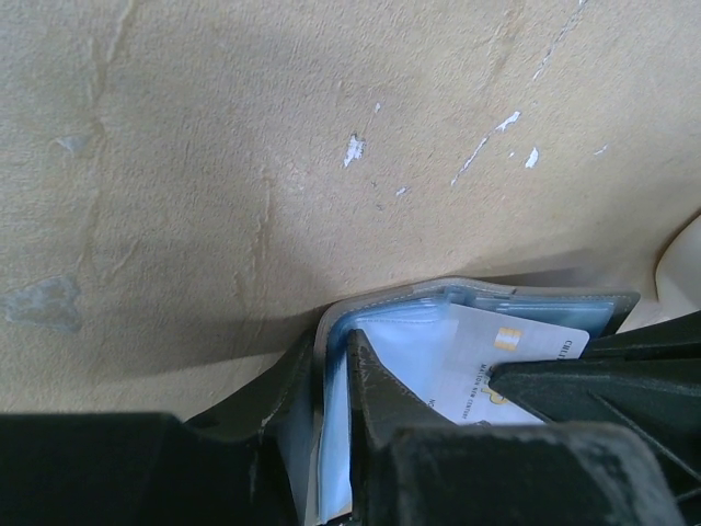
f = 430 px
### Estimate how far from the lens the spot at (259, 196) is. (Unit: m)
The distance from the camera to the spot at (259, 196) is 0.11 m.

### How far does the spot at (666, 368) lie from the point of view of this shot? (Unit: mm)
The spot at (666, 368) has a depth from the camera of 148 mm.

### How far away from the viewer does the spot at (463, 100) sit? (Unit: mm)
The spot at (463, 100) is at a depth of 121 mm.

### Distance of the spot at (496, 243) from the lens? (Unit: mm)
The camera sees the spot at (496, 243) at a depth of 168 mm.

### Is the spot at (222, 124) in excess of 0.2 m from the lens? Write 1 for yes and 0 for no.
0

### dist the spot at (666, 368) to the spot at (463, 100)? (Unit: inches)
The segment joining the spot at (666, 368) and the spot at (463, 100) has a length of 5 in.

